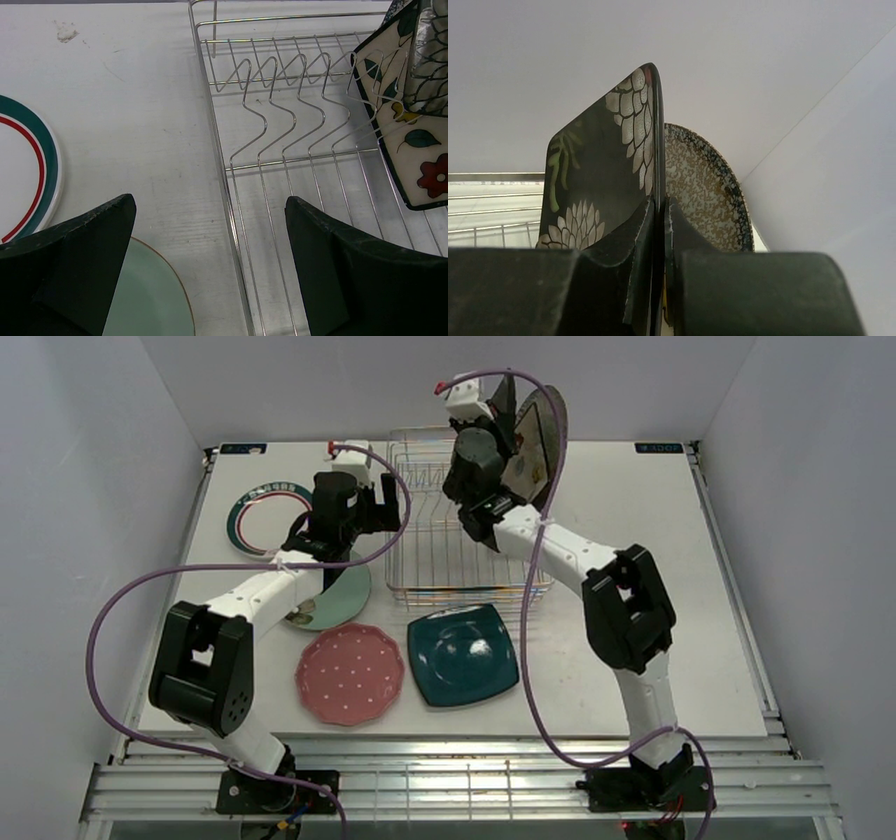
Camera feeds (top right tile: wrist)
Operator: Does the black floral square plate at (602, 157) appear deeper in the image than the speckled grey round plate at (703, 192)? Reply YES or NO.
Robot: NO
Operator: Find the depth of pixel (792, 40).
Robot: 42.5 cm
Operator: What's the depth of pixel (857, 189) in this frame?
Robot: 51.6 cm
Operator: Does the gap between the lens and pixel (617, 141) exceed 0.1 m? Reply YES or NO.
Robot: YES
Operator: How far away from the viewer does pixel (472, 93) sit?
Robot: 31.6 cm
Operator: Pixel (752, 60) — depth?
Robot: 42.8 cm
